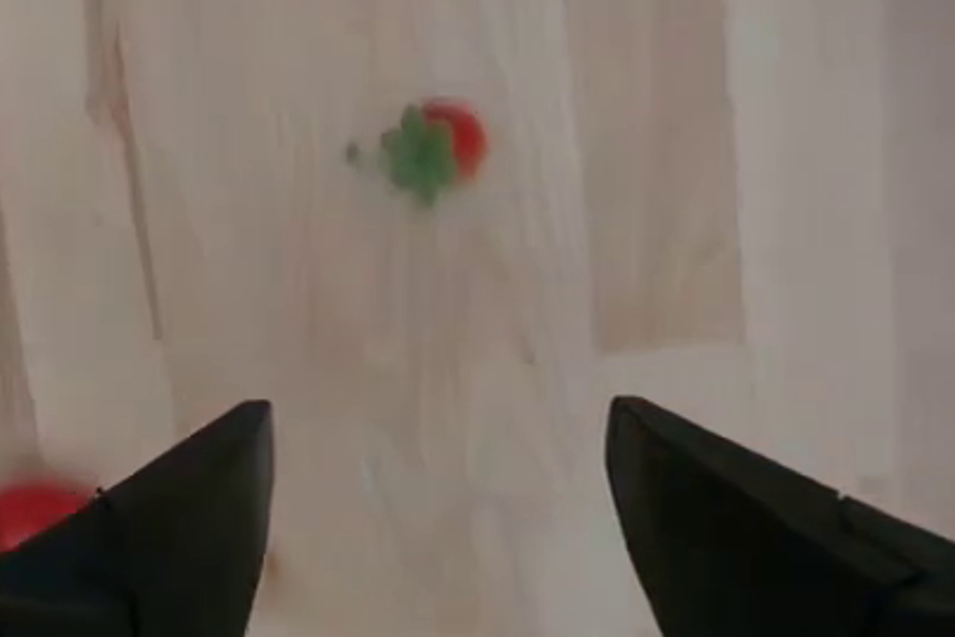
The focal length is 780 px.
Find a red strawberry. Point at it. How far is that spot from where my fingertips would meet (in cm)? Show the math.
Where the fingertips would meet: at (444, 433), depth ≈ 10.9 cm
Red strawberry: at (447, 112), depth ≈ 24.5 cm
Ahead = object depth - fingertip depth = 24.5 - 10.9 = 13.6 cm
Right of the fingertips ≈ 1.4 cm
Down from the fingertips ≈ -7.8 cm
Distance = sqrt(ahead^2 + right^2 + down^2) = sqrt(13.6^2 + 1.4^2 + (-7.8)^2) = 15.7 cm
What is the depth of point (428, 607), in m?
0.267
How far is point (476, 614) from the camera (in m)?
0.266
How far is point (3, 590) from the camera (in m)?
0.058
